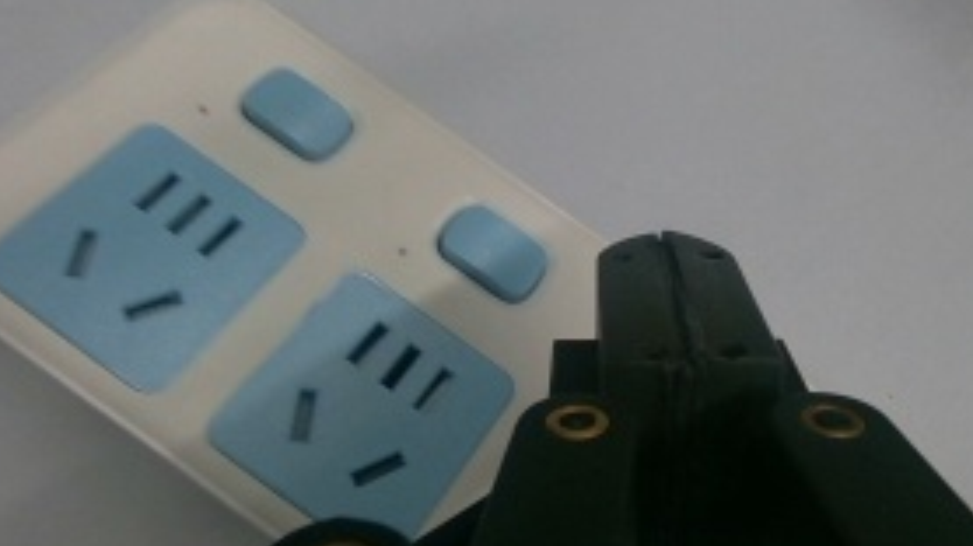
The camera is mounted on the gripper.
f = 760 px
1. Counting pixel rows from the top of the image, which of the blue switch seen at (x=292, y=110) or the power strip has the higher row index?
the power strip
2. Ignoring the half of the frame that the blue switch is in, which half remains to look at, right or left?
right
